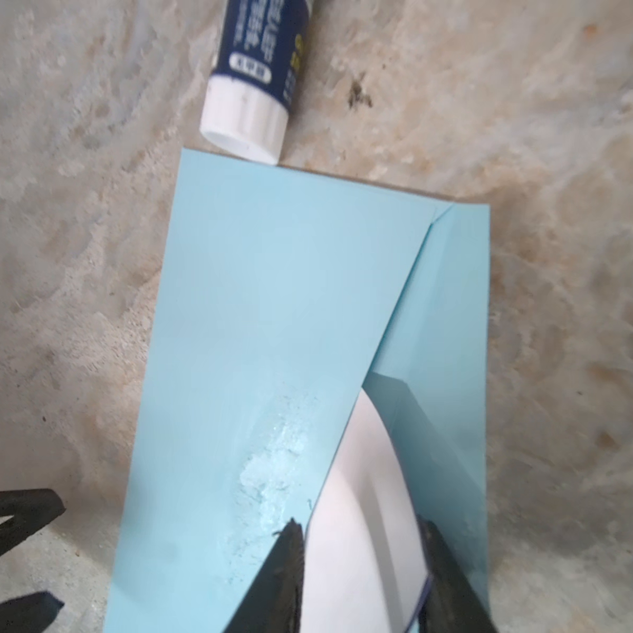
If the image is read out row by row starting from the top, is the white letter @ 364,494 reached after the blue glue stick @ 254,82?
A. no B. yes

B

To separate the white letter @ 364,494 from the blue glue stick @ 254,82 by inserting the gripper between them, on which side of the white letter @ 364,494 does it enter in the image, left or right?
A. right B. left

B

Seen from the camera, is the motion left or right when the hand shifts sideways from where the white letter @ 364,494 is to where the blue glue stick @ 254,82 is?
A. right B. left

B

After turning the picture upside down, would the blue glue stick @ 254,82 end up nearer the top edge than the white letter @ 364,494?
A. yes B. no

B

